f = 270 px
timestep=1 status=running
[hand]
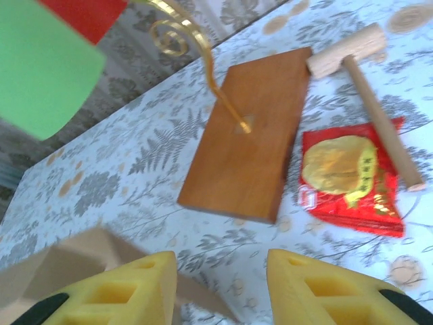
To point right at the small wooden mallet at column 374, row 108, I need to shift 5 in to the right and 1 in up.
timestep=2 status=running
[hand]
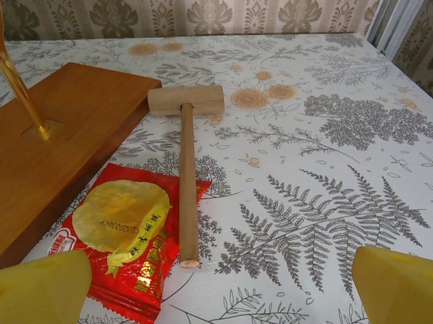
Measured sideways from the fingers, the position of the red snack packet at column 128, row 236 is 2 in to the left.
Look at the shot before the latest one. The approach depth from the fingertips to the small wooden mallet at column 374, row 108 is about 6 in.
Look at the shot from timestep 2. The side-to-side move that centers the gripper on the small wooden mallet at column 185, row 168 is 1 in to the left.
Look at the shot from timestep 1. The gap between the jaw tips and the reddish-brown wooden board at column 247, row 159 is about 8 in.
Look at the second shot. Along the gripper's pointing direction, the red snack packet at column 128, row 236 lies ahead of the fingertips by 2 in.
